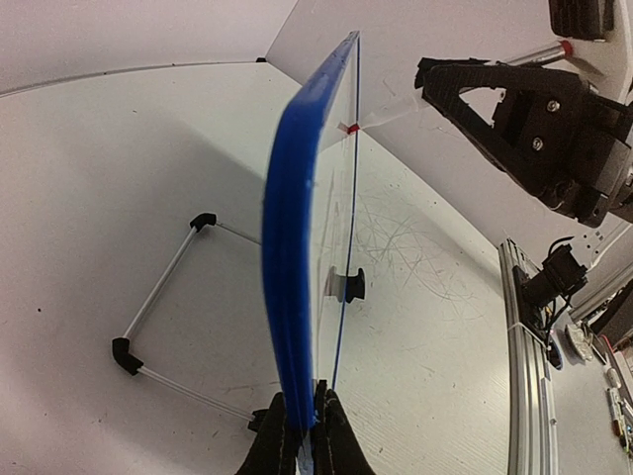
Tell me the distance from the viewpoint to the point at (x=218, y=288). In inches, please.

About 10.3 in.

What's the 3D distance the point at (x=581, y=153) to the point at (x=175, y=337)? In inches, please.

Approximately 10.4 in.

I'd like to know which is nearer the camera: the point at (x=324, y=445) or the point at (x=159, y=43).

That would be the point at (x=324, y=445).

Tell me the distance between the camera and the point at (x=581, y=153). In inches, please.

Around 4.7 in.

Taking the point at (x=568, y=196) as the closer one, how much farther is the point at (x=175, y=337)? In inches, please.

Roughly 3.4 in farther from the camera.

